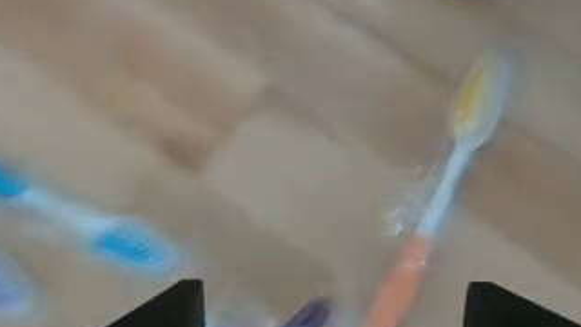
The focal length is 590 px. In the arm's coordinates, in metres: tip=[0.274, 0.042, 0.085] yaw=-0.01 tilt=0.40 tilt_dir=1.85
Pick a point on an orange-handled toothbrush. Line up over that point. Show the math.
Orange-handled toothbrush: pixel (411, 269)
Where the gripper would land: (344, 264)
Gap right in the image ~ 0.023 m
Gap up in the image ~ -0.002 m
Image right, in the arm's axes = (cos(yaw), sin(yaw)) = (cos(-0.01), sin(-0.01)) = (1.000, -0.010)
Image up, in the arm's axes = (-sin(yaw), cos(yaw)) = (0.010, 1.000)
Move = gap right * image right + gap up * image up = 0.023 * (1.000, -0.010) + (-0.002) * (0.010, 1.000) = (0.023, -0.002) m
Target = tip + move = (0.274, 0.042) + (0.023, -0.002) = (0.297, 0.040) m
Distance to move = sqrt(0.023**2 + (-0.002)**2) = 0.023 m
Lined up to begin with (within 0.02 m)? 0.023 >= 0.02, so no
